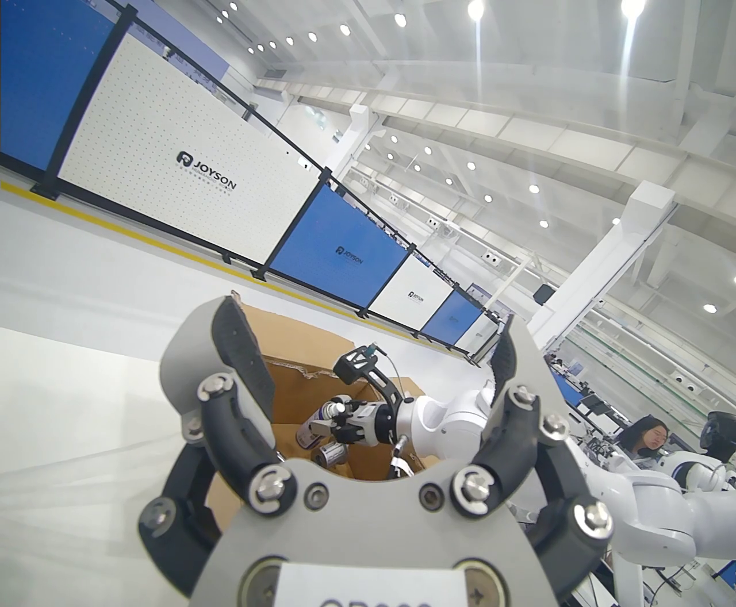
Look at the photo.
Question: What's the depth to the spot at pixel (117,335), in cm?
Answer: 113.0

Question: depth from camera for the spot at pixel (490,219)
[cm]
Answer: 984.9

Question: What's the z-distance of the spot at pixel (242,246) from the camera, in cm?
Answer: 233.5

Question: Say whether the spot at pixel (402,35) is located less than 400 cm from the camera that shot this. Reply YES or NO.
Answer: NO

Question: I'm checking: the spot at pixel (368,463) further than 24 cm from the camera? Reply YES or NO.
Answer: YES

